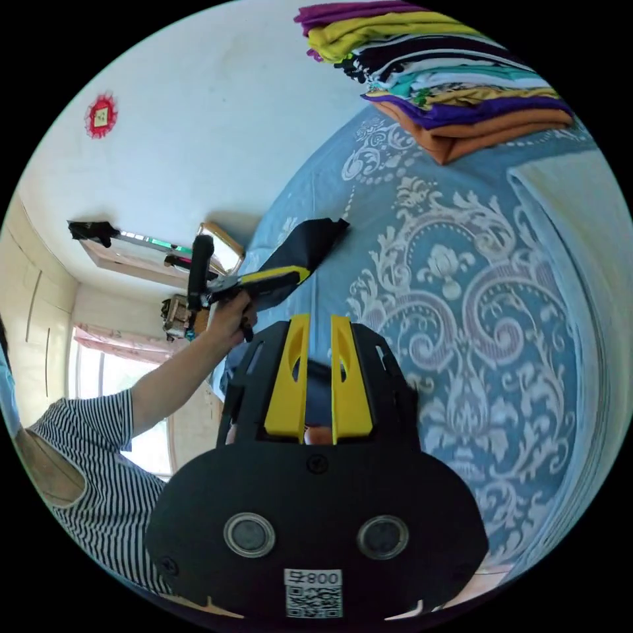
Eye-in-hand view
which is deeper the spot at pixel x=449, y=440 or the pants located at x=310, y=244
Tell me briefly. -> It's the pants located at x=310, y=244.
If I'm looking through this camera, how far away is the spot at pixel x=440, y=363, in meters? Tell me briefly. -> Depth: 0.138 meters.
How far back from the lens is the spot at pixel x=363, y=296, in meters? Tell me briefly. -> Close to 0.227 meters.
